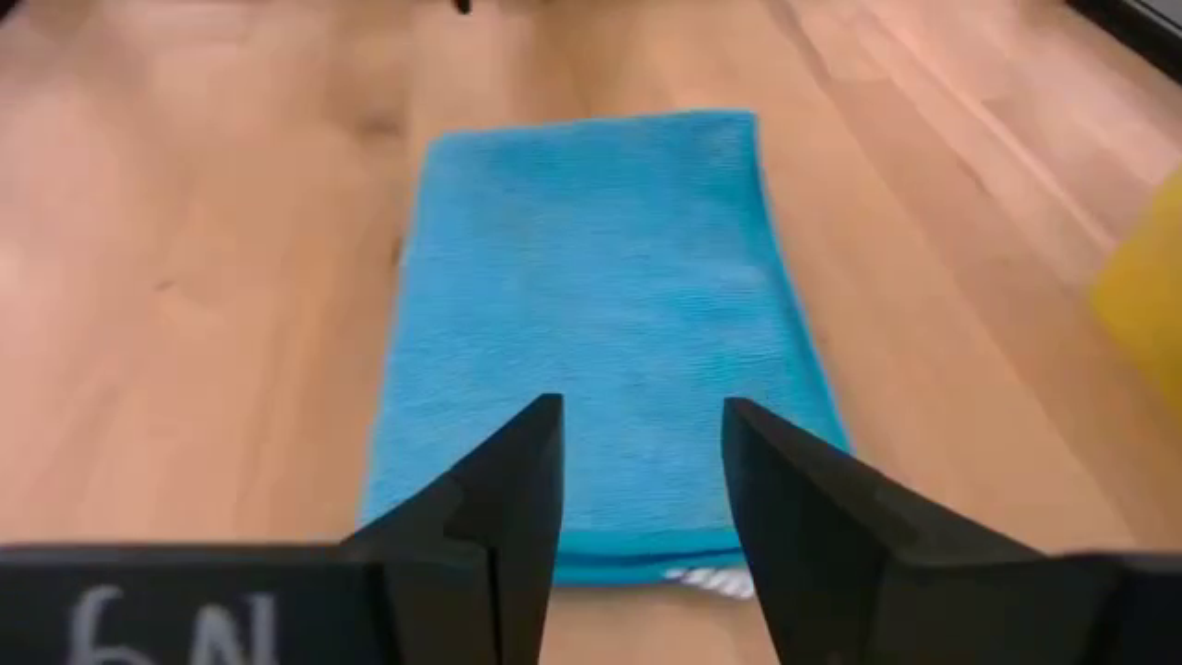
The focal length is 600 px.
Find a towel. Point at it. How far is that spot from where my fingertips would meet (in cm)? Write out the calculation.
Where the fingertips would meet: pixel (652, 436), depth: about 10.9 cm
Towel: pixel (591, 316), depth: about 21.7 cm
Forward = object depth - fingertip depth = 21.7 - 10.9 = 10.8 cm
Right of the fingertips: about -1.1 cm
Down from the fingertips: about -2.5 cm
Straight-line distance = sqrt(forward^2 + right^2 + down^2) = sqrt(10.8^2 + (-1.1)^2 + (-2.5)^2) = 11.1 cm
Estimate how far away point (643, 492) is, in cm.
17.7
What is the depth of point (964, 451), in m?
0.21
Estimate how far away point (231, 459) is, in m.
0.19
